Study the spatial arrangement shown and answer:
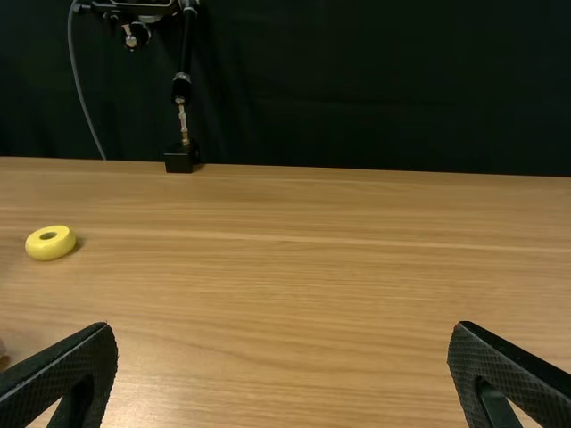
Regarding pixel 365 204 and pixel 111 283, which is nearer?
pixel 111 283

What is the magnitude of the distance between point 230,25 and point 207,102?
14.5cm

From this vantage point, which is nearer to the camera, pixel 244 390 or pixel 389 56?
pixel 244 390

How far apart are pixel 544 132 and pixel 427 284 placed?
1.596ft

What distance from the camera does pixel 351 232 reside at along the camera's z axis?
1.433ft

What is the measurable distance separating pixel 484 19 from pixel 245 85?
0.416 metres

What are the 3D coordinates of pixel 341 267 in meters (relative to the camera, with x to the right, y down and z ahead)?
(0.066, 0.056, 0.374)

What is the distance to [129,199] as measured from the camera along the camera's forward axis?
51.1cm

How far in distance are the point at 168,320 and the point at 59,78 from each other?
0.618m

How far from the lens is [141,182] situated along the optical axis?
1.845 ft

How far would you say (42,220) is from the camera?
0.459 meters

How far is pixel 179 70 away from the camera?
1.960 ft

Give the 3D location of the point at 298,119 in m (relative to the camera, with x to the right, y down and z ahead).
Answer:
(0.036, -0.185, 0.670)

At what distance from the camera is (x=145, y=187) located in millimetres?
545

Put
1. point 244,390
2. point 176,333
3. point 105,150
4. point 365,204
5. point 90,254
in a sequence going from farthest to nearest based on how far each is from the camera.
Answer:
point 105,150, point 365,204, point 90,254, point 176,333, point 244,390

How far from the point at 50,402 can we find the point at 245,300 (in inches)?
10.41

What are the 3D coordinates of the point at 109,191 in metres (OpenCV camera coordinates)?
(-0.265, -0.038, 0.535)

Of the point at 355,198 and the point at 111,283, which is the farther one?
the point at 355,198

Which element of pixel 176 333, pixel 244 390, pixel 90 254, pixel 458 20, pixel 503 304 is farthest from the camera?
pixel 458 20

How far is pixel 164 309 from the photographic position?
31.9 centimetres

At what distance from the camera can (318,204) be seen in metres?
0.500

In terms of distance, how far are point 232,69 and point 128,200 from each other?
314mm

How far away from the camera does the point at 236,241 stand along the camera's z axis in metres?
0.417
